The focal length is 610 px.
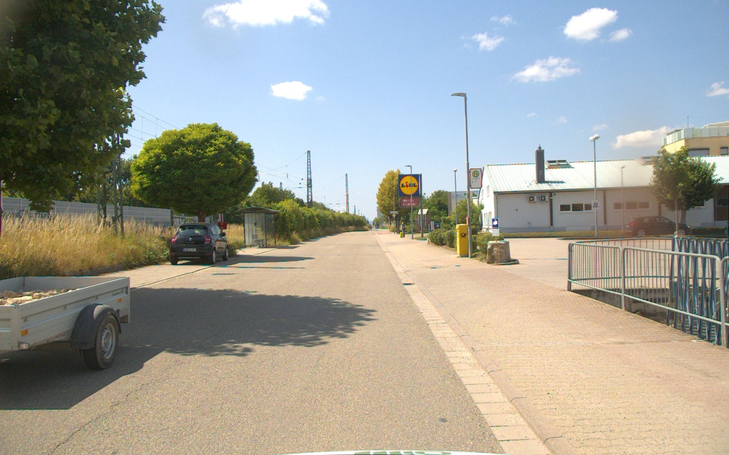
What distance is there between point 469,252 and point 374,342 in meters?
18.0

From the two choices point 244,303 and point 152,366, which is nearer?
point 152,366

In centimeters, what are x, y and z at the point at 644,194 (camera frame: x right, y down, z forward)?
(2613, -264, 5837)

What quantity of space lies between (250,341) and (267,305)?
3.46 meters

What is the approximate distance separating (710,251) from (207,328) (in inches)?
303

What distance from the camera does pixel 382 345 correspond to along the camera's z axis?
7763 mm

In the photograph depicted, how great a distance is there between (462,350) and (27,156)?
10115 mm

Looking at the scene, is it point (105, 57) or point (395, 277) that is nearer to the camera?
point (105, 57)

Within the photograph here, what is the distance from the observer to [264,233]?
46386 millimetres

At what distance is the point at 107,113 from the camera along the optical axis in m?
14.0

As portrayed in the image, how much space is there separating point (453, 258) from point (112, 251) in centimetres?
1242

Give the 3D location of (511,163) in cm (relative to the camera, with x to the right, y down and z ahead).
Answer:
(1581, -646, 6887)

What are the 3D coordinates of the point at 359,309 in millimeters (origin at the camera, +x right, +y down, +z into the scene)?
(-201, 1451, 10931)

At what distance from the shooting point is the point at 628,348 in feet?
23.7

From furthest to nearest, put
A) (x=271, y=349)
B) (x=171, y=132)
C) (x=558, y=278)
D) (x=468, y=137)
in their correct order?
1. (x=171, y=132)
2. (x=468, y=137)
3. (x=558, y=278)
4. (x=271, y=349)

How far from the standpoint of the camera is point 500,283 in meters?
14.7

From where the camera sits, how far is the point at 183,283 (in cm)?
1613

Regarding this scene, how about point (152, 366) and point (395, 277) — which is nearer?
point (152, 366)

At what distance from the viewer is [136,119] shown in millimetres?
13973

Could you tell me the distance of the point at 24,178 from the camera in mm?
12066

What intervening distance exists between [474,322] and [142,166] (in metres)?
21.8

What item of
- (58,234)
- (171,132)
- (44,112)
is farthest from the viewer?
(171,132)

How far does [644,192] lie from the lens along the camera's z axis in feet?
192
